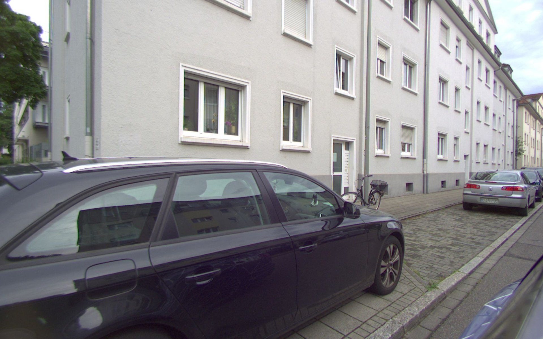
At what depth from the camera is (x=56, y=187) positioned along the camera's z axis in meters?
1.32

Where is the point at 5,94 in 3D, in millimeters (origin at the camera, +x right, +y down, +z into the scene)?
(-13917, -3657, 14896)

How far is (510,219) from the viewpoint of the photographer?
8227 millimetres

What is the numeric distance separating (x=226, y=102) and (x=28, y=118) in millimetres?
26323

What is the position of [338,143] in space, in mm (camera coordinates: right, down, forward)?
(2591, -825, 10351)

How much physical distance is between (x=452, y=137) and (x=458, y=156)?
6.95 ft

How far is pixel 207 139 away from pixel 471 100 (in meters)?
21.6

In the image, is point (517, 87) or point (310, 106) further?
point (517, 87)

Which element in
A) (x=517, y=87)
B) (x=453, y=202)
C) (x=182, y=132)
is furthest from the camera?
(x=517, y=87)

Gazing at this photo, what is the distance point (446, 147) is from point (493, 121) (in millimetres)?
12047

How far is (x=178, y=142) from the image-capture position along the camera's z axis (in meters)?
5.82

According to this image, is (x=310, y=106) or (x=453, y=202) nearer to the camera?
(x=310, y=106)

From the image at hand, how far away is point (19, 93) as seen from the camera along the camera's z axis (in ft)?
46.1

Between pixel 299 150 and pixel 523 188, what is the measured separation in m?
6.95

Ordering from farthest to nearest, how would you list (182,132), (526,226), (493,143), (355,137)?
(493,143)
(355,137)
(526,226)
(182,132)

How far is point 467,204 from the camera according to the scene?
9888 millimetres

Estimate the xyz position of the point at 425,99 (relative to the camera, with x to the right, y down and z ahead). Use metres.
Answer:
(8.14, -3.35, 14.54)

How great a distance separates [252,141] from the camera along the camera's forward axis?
7.11 metres

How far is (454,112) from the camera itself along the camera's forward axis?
1720cm

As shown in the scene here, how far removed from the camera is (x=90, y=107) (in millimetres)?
5253

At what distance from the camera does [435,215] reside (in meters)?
8.25

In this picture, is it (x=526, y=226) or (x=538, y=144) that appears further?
(x=538, y=144)

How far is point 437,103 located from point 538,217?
8.16 meters
